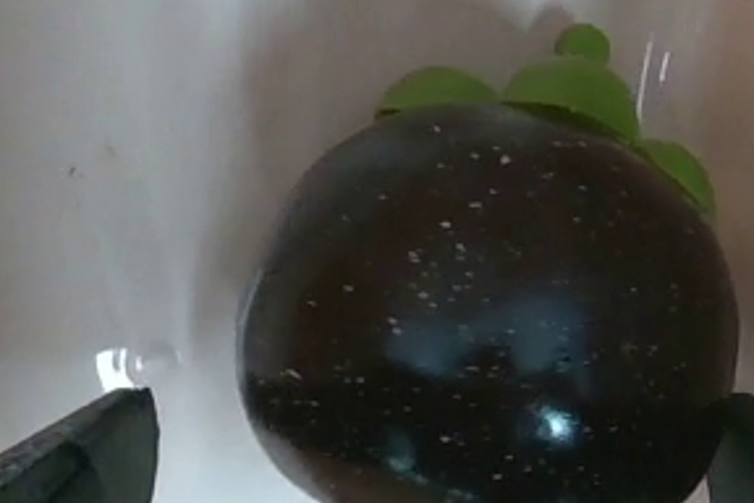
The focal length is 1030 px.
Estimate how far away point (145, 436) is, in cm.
14.8
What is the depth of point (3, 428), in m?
0.166
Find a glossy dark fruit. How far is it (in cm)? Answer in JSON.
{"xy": [490, 326], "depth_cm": 12.0}
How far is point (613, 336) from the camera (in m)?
0.122
